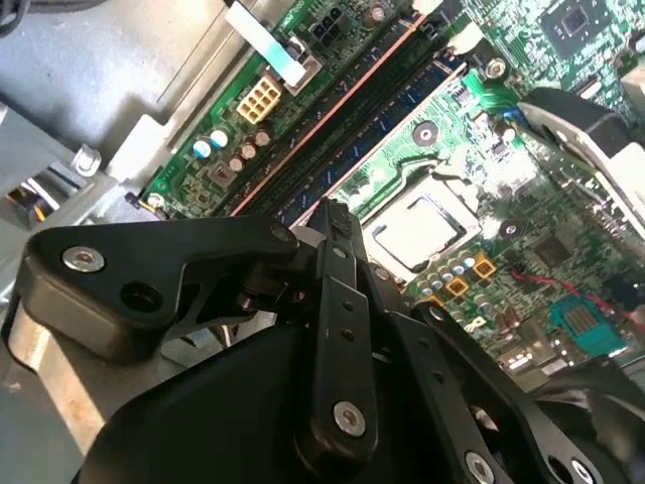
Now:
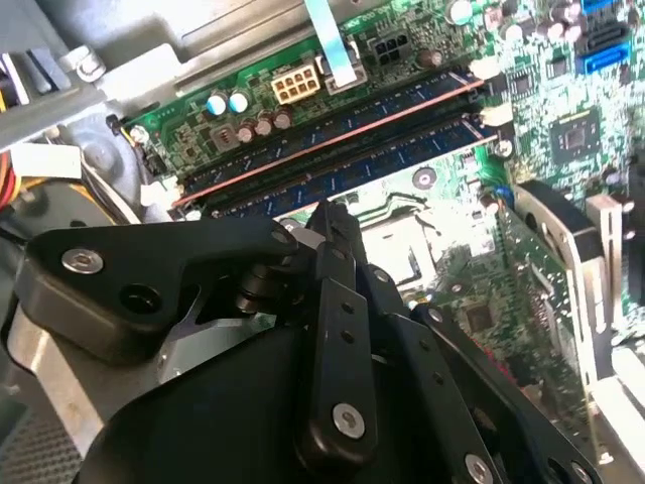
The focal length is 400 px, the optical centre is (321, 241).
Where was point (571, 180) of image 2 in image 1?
[593, 67]
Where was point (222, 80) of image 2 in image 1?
[200, 124]
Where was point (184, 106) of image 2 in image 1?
[180, 160]
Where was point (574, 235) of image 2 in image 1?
[588, 132]
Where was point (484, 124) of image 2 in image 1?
[454, 55]
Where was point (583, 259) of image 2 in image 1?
[610, 154]
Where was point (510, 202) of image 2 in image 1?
[523, 121]
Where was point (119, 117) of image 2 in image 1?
[136, 192]
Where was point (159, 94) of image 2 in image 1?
[159, 159]
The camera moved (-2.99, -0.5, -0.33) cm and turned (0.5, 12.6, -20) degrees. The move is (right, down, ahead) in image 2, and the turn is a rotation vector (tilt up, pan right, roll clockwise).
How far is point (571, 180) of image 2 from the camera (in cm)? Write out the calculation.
Same point in image 1: (593, 67)
Lens distortion: small
With the camera's turn undone = (593, 67) rotated by (-0.5, -12.6, 20) degrees = (516, 168)
Disparity in x = 516 - 571 = -55 px
Pixels from centre = 516 - 321 = 195 px
Depth = (focal length * move right - pixels from centre * move ahead) / disparity = (400 * (-2.99) - 195 * (-0.33)) / (-55) = (-1196 - (-64.35)) / (-55) = -1131.65 / (-55) = 20.6 cm
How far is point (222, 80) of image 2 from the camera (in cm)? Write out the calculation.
Same point in image 1: (200, 124)
Lens distortion: small
With the camera's turn undone = (200, 124) rotated by (-0.5, -12.6, 20) degrees = (151, 65)
Disparity in x = 151 - 222 = -71 px
Pixels from centre = 151 - 321 = -170 px
Depth = (focal length * move right - pixels from centre * move ahead) / disparity = (400 * (-2.99) - (-170) * (-0.33)) / (-71) = (-1196 - 56.1) / (-71) = -1252.1 / (-71) = 17.6 cm
